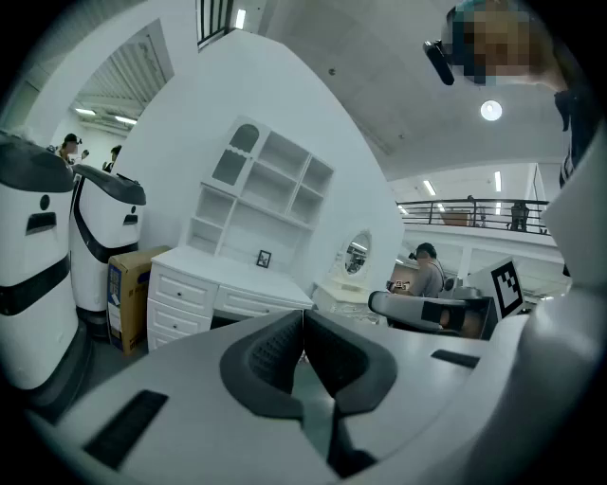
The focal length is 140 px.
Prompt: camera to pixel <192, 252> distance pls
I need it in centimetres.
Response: 94.8 centimetres.

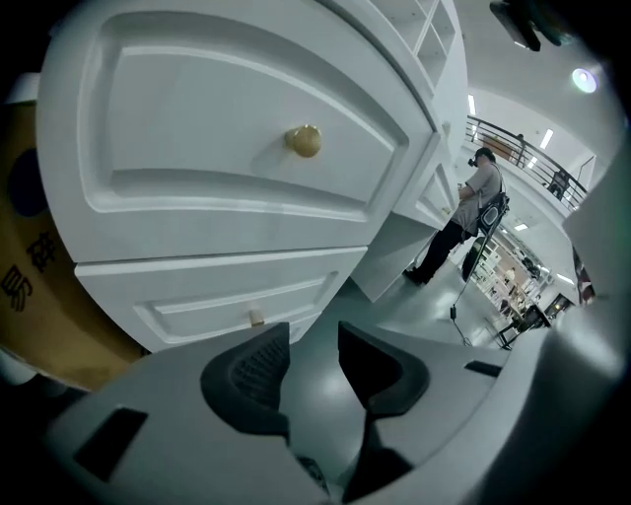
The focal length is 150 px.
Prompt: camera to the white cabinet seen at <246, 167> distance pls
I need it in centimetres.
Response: 8.9 centimetres.

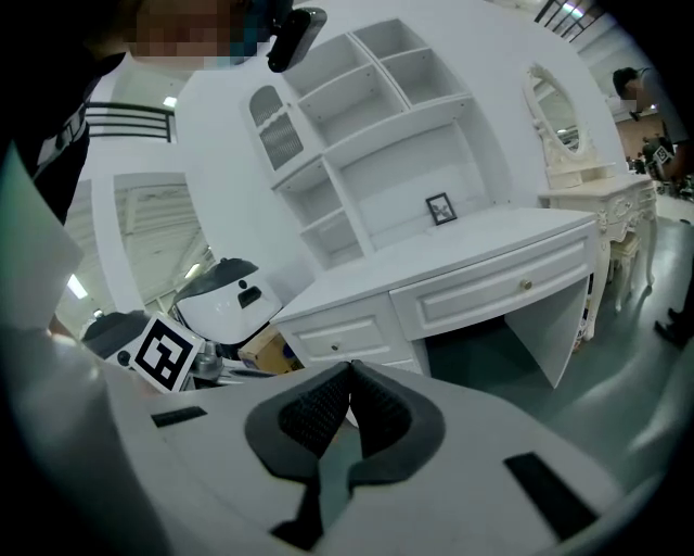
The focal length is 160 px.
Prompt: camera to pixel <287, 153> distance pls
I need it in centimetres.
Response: 63.8 centimetres.

